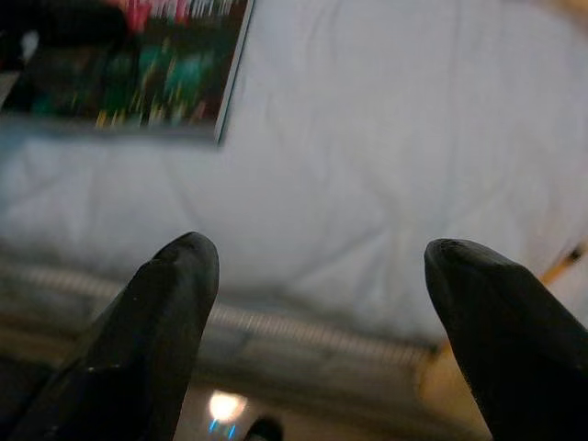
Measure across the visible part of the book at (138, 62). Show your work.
True size: about 14.3 cm
Edge pixels: (35, 53), (236, 71)
Size in the image = sqrt((236 - 35)^2 + (71 - 53)^2) = 202 px
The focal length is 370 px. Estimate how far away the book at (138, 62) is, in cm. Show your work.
Depth = focal length * true size / size in the image = 370 * 14.3 / 202 = 26.2 cm
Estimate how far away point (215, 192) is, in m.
0.235
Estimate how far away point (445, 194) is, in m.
0.237
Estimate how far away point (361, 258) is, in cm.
23.1
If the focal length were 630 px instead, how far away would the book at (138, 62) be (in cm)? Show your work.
Depth = focal length * true size / size in the image = 630 * 14.3 / 202 = 44.6 cm
